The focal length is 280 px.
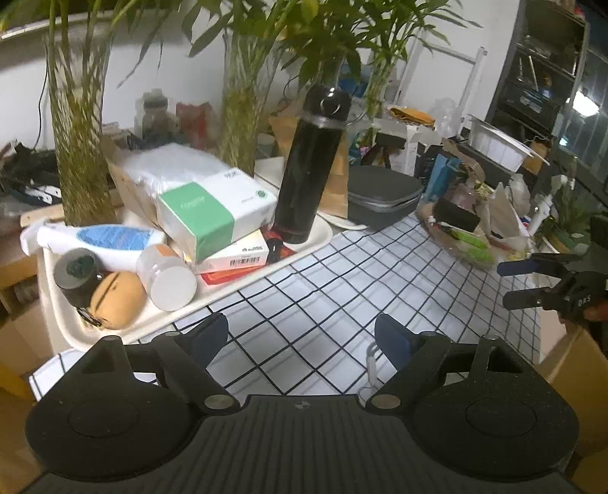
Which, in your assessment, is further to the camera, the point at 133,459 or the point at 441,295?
the point at 441,295

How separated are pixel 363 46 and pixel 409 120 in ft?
1.415

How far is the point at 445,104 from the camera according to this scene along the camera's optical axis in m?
0.869

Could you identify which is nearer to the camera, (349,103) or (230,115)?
(349,103)

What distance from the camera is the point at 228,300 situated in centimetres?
32.7

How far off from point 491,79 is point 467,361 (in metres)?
1.468

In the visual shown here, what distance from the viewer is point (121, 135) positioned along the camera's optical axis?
0.588 meters

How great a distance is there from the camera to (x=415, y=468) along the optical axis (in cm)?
3.8

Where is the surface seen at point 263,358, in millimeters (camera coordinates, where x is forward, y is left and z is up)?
(278, 40, -111)

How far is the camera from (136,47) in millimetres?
548

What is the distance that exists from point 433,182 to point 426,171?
0.039 metres

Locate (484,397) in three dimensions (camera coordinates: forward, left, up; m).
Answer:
(0.051, -0.045, -0.035)

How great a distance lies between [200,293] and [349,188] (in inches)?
12.67

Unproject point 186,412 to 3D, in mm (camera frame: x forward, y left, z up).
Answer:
(54, 27, -37)

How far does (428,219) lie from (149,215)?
58.5 cm

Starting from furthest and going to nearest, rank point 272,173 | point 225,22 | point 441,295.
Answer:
point 272,173 > point 441,295 > point 225,22

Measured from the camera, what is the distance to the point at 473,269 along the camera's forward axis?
526 millimetres

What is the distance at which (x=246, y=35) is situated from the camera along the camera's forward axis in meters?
0.308

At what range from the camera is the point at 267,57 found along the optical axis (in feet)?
1.132

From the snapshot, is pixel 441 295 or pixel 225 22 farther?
pixel 441 295

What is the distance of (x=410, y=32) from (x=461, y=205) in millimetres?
509

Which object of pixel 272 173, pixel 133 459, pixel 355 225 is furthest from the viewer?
pixel 272 173

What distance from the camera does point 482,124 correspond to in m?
0.677
